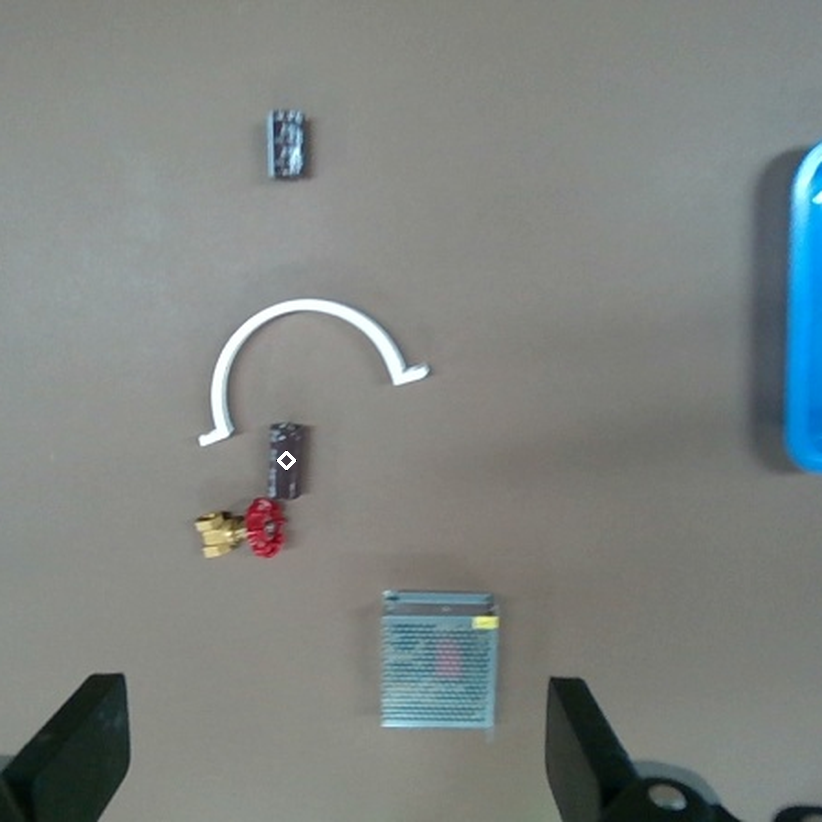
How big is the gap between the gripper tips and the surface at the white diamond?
That's about 17.4 inches.
